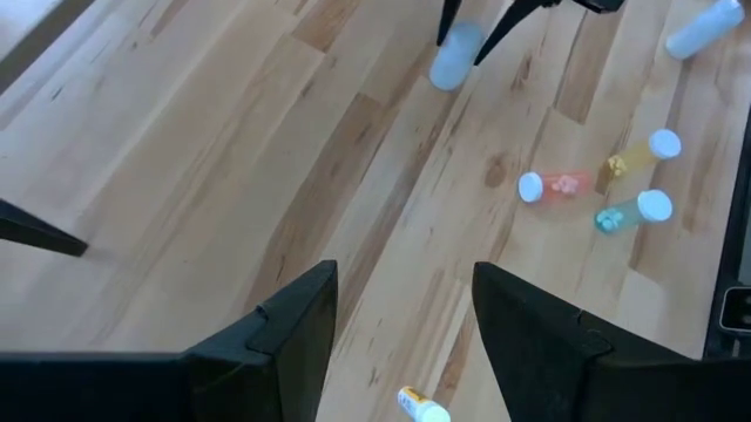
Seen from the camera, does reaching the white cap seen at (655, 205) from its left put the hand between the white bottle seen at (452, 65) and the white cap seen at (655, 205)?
Yes
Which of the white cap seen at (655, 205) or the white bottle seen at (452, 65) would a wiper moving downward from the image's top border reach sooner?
The white bottle
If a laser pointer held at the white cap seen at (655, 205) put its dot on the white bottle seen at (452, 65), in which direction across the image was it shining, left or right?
Left
